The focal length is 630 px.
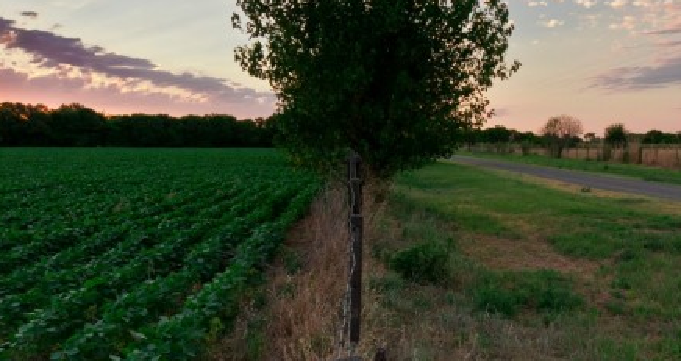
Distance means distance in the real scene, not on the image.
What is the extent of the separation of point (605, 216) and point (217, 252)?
1284 cm

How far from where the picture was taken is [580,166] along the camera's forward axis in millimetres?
53230

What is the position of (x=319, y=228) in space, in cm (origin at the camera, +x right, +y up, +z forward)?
(-49, -112, 1546)

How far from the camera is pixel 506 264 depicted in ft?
46.1

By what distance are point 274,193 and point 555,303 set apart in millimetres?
18211

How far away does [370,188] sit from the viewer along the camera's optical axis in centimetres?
1625

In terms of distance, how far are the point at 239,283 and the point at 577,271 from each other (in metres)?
7.13

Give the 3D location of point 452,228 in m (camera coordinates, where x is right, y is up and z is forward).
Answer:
(3.47, -1.42, 19.55)

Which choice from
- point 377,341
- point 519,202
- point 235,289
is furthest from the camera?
point 519,202

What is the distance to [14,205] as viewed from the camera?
24046 mm

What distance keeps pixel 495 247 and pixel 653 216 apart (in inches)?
260

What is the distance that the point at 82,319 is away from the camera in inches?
365

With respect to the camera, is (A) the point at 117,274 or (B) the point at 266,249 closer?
(A) the point at 117,274

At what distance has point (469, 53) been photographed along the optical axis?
13810mm

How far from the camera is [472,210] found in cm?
2392

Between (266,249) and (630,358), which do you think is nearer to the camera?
(630,358)

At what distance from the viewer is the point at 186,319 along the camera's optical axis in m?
7.76

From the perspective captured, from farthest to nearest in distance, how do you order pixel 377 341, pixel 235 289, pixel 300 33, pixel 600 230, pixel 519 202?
pixel 519 202, pixel 600 230, pixel 300 33, pixel 235 289, pixel 377 341

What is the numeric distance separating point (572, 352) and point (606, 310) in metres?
2.47

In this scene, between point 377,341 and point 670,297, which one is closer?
point 377,341

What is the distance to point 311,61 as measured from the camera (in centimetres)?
1235

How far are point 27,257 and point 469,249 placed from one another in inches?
402

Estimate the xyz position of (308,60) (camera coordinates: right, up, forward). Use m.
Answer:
(-0.63, 2.43, 12.38)
